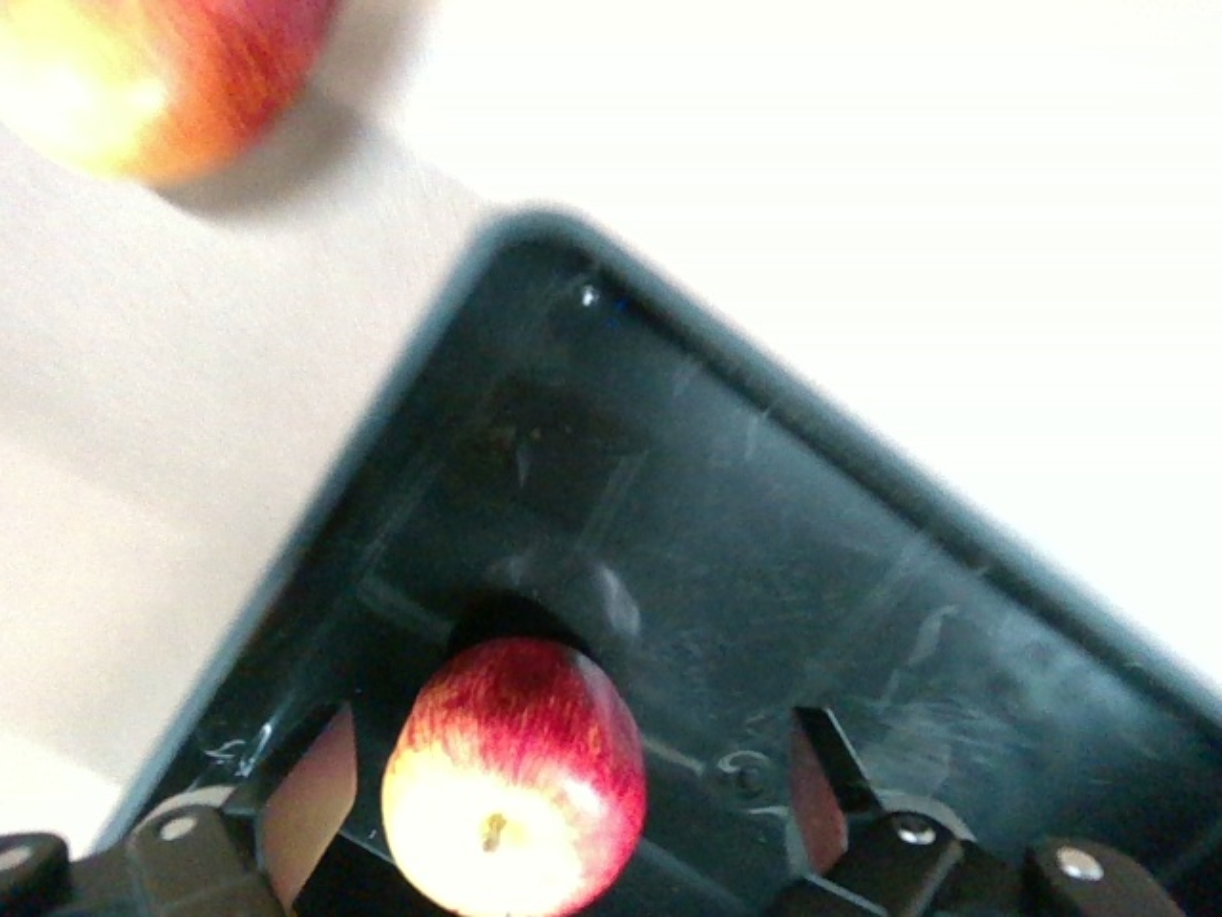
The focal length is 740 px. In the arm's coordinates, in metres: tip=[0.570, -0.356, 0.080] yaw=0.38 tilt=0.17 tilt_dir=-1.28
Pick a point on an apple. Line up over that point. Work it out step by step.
Apple: at (516, 768)
Going straight down, the gripper lands at: (588, 597)
Error right in the picture: about -0.015 m
Error up in the picture: about -0.019 m
Picture right, in the arm's axes = (cos(yaw), sin(yaw)) = (cos(0.38), sin(0.38)) = (0.929, 0.371)
Picture up, in the arm's axes = (-sin(yaw), cos(yaw)) = (-0.371, 0.929)
Move = error right * picture right + error up * picture up = -0.015 * (0.929, 0.371) + (-0.019) * (-0.371, 0.929) = (-0.007, -0.023) m
Goal = tip + move = (0.570, -0.356) + (-0.007, -0.023) = (0.563, -0.379) m
Length of the move = sqrt((-0.007)^2 + (-0.023)^2) = 0.024 m
Already lined up (within 0.02 m)? 0.024 >= 0.02, so no
